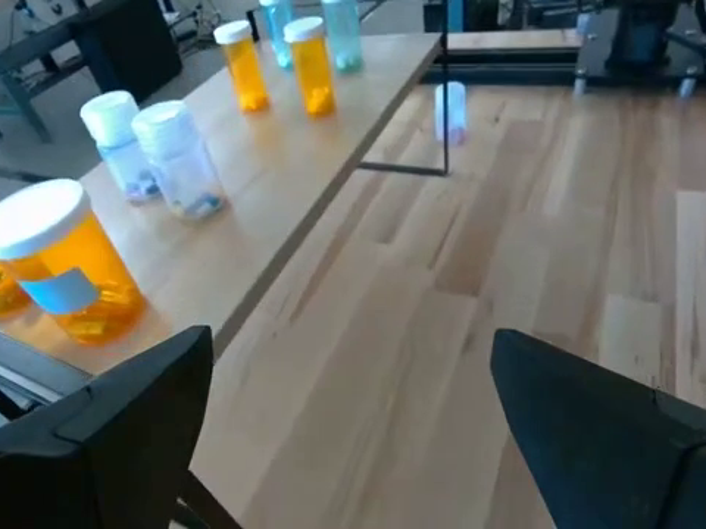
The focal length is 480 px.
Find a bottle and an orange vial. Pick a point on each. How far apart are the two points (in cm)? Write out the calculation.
Bottle: pixel (305, 37), depth ≈ 31.8 cm
Orange vial: pixel (40, 234), depth ≈ 19.2 cm
Offset across the image ≈ 17.5 cm
Depth offset = 31.8 - 19.2 = 12.6 cm
Distance = √(offset across the image² + depth offset²) = √(17.5² + 12.6²) = 21.6 cm
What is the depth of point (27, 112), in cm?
311.1
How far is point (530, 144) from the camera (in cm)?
52.8
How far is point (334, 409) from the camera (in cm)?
34.2
